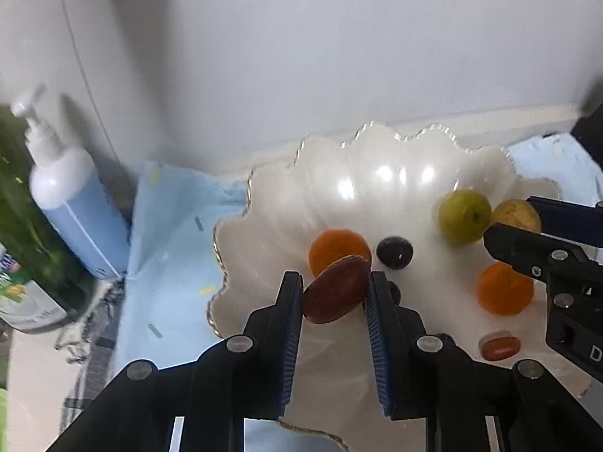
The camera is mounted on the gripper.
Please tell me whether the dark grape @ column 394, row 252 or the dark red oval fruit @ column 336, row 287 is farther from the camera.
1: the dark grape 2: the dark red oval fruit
1
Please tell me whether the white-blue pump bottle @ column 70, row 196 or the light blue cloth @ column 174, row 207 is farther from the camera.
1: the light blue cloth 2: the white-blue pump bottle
1
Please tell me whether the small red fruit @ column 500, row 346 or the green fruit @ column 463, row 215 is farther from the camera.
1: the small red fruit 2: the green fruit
2
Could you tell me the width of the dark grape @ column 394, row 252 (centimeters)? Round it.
3cm
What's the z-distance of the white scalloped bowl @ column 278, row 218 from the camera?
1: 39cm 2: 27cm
2
